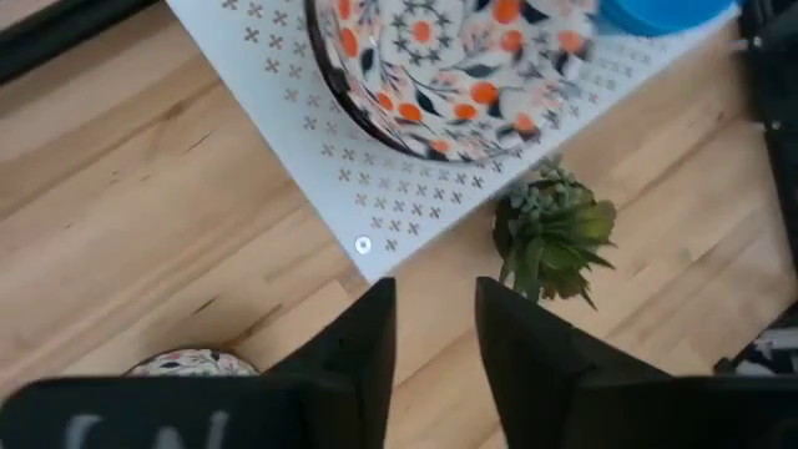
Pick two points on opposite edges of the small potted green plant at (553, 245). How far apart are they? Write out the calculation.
True size ≈ 11.3 cm
Opposite edges: (546, 296), (564, 169)
Apparent size = sqrt((564 - 546)^2 + (296 - 169)^2) = 128 px
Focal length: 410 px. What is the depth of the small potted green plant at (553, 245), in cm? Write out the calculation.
Depth = focal length * true size / apparent size = 410 * 11.3 / 128 = 36.2 cm
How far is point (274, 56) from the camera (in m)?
0.20
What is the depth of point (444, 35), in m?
0.20
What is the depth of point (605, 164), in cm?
44.8
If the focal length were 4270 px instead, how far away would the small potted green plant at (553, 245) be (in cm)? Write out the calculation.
Depth = focal length * true size / apparent size = 4270 * 11.3 / 128 = 377.0 cm
